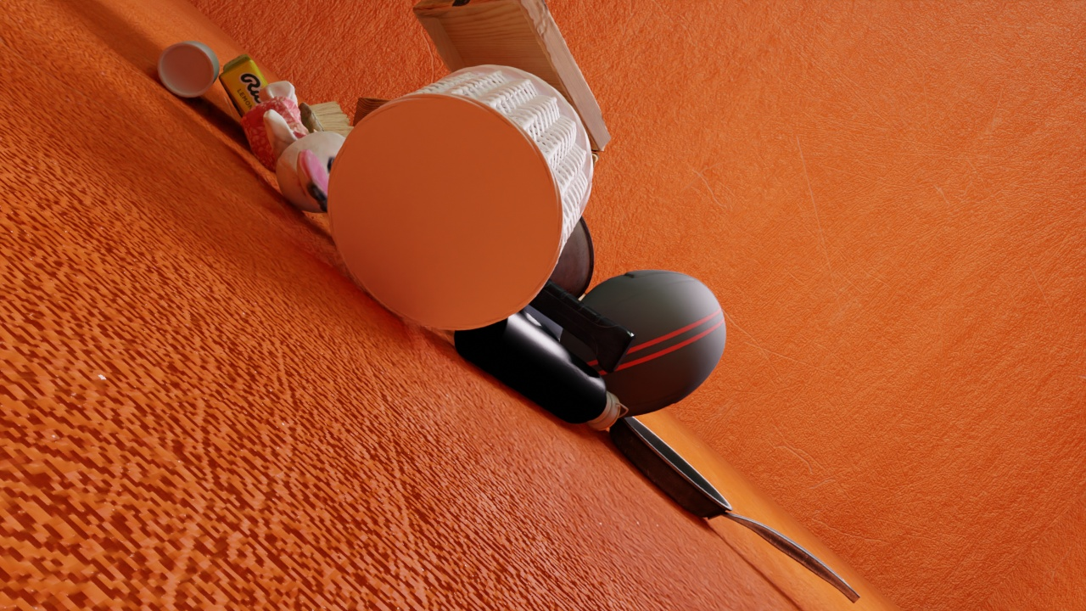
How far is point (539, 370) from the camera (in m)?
0.732
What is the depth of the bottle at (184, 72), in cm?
85.2
